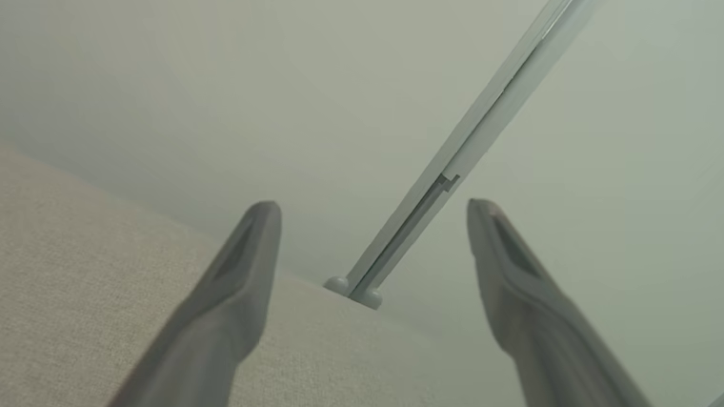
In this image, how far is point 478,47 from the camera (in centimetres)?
67.7

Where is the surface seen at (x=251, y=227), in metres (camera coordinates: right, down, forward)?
(-0.022, 0.005, 0.094)

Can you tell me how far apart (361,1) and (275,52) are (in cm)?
13.6

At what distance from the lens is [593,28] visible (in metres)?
0.684

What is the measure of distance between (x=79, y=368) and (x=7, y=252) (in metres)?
0.100

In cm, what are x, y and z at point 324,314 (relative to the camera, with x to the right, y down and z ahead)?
(-3.6, 10.8, 46.4)

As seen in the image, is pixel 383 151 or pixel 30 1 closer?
pixel 30 1

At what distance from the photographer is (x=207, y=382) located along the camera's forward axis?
70mm

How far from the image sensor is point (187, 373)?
0.068m

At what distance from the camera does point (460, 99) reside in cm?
71.0

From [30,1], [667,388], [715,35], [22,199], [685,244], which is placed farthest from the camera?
[667,388]

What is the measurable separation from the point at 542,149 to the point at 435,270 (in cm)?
28.5

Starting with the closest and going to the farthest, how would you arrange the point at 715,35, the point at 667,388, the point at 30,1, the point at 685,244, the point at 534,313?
the point at 534,313
the point at 30,1
the point at 715,35
the point at 685,244
the point at 667,388

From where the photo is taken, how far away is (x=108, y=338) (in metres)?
0.293

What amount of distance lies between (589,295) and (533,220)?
232 mm

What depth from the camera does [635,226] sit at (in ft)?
2.828

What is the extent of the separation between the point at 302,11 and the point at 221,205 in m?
0.311

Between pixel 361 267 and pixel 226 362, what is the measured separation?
2.470 ft

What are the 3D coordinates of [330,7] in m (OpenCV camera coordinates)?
(-0.042, -0.265, 0.620)

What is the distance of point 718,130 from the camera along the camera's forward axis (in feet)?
2.597

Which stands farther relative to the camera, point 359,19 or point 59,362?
point 359,19

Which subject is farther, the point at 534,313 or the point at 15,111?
the point at 15,111

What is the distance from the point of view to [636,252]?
89.0 centimetres
